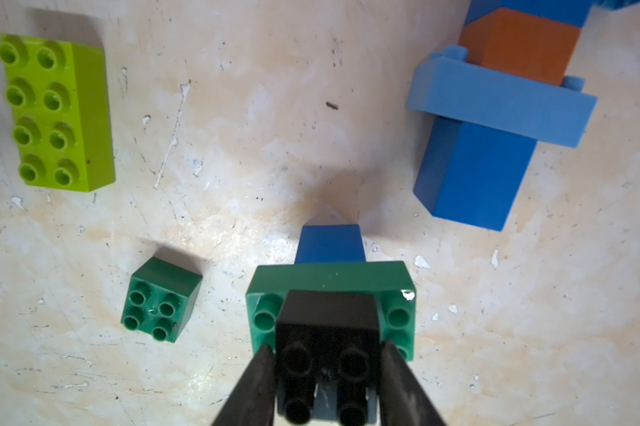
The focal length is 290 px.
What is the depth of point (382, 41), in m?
0.137
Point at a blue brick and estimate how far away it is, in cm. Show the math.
Pixel: (331, 243)
Edge pixels: (298, 244), (362, 242)
Span in the image = √((362 - 298)² + (244 - 242)²) = 64 px
True span ≈ 3.1 cm
Depth = focal length × true span / span in the image = 290 × 3.1 / 64 = 14.0 cm
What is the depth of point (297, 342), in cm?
8.3
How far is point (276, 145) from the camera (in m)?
0.152
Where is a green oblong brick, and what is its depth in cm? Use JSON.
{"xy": [331, 278], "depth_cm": 10.9}
